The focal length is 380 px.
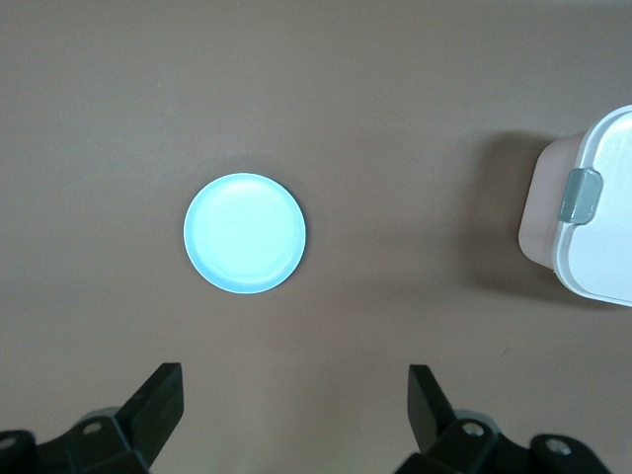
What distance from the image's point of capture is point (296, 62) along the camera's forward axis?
56.7 cm

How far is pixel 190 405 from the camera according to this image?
63.9 cm

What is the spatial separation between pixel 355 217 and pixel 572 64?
40.5 centimetres

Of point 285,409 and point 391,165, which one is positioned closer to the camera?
point 391,165

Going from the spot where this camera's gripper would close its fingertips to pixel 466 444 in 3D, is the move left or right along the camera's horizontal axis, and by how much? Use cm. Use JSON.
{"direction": "right", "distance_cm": 4.8}

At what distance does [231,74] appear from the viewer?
0.567 meters

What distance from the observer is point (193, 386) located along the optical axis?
0.634m

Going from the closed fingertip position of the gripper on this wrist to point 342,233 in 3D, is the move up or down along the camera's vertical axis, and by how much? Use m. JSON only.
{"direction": "up", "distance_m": 0.074}

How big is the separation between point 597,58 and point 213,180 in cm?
61.6

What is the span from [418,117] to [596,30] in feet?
0.974

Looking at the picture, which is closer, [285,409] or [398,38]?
[398,38]

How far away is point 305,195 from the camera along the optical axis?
0.596 m

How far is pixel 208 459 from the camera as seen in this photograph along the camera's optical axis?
2.146ft

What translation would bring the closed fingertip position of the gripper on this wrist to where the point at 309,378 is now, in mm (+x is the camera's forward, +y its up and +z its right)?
(474, -167, -6)

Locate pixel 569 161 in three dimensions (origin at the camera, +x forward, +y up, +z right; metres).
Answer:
(0.490, 0.103, 0.323)

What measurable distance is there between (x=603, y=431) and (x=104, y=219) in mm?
917

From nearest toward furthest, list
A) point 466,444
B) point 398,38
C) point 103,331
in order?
point 466,444
point 398,38
point 103,331

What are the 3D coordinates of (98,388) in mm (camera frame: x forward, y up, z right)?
(629, -244, -366)

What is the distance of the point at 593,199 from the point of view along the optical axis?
453 mm

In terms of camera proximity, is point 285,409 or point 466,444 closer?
point 466,444

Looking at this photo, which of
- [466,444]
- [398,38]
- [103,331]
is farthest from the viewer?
[103,331]

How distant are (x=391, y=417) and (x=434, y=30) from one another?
2.049 feet

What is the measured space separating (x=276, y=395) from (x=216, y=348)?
128 millimetres

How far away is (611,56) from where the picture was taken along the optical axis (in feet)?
1.905

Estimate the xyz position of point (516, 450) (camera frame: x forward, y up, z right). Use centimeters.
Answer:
(10.2, -5.7, 5.3)

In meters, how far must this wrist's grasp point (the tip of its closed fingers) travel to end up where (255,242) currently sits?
0.449

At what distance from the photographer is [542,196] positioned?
0.544 meters
